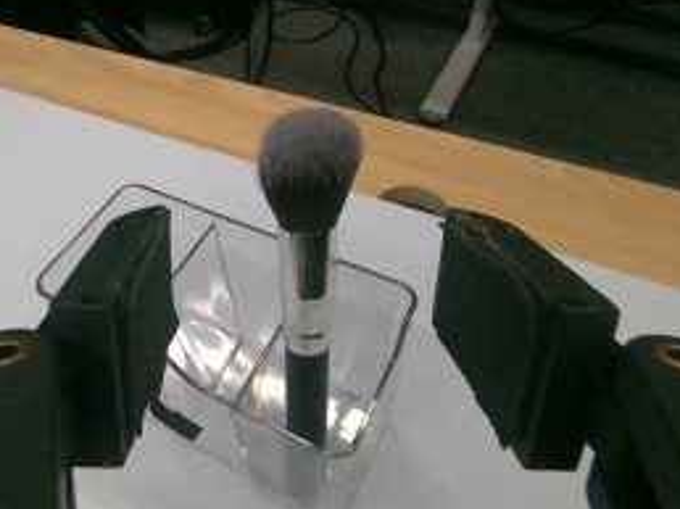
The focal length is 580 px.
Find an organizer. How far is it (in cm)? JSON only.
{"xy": [225, 375], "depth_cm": 29.1}
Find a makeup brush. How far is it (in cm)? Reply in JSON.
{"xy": [309, 156], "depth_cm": 17.0}
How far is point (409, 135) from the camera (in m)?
0.42
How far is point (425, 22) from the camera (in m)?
1.73
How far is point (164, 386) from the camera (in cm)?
22.1
